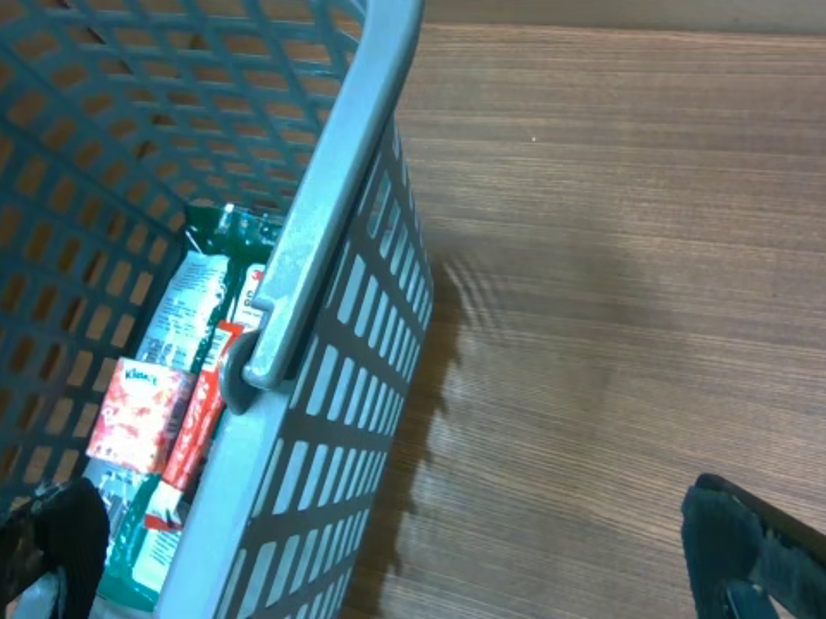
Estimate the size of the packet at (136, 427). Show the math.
True size ≈ 7.2 cm
Opposite edges: (124, 466), (157, 365)
Size in the image = √((157 - 124)² + (466 - 365)²) = 106 px
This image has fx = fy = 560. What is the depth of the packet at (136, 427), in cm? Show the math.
Distance = focal length × true size / size in the image = 560 × 7.2 / 106 = 38.0 cm
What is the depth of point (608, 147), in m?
0.430
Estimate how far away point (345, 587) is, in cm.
35.1
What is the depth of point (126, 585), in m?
0.383
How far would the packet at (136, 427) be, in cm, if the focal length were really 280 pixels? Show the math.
Distance = focal length × true size / size in the image = 280 × 7.2 / 106 = 19.0 cm
